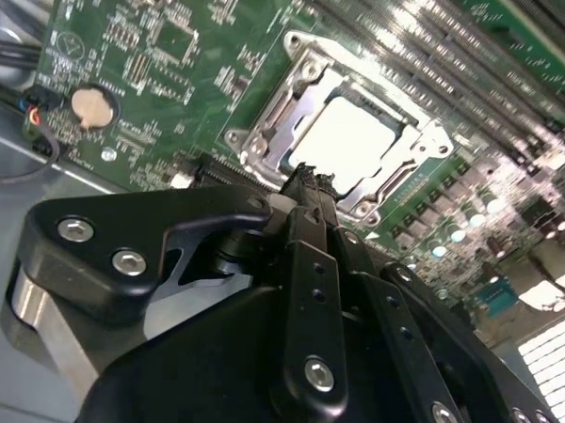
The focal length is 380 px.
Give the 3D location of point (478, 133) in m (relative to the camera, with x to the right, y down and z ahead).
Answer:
(0.098, -0.039, 0.187)

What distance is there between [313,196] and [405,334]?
0.07 m

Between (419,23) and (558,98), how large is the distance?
7.9cm

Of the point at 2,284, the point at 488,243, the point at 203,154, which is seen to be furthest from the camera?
the point at 488,243

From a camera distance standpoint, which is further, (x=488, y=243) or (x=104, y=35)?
(x=488, y=243)

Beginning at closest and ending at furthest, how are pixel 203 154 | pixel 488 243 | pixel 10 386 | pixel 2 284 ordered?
1. pixel 10 386
2. pixel 2 284
3. pixel 203 154
4. pixel 488 243

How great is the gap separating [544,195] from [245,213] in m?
0.19

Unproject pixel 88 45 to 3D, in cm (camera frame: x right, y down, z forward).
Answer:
(-8.9, -7.6, 17.0)

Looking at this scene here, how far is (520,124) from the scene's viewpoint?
0.18 m

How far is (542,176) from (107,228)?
19.6 centimetres

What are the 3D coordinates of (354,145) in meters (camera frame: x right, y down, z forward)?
(0.036, -0.033, 0.186)

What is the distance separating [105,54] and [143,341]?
5.99 inches

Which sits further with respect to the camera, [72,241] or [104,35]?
[104,35]

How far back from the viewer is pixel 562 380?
0.20m

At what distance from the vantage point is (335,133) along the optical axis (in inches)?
7.20

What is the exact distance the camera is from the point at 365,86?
174mm

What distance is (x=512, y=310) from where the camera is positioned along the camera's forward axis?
0.24 metres

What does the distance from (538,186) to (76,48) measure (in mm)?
247

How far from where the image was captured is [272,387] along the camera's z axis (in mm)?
62

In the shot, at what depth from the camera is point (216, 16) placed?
0.530ft

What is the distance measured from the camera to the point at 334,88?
173 mm

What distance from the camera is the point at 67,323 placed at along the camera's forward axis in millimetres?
65
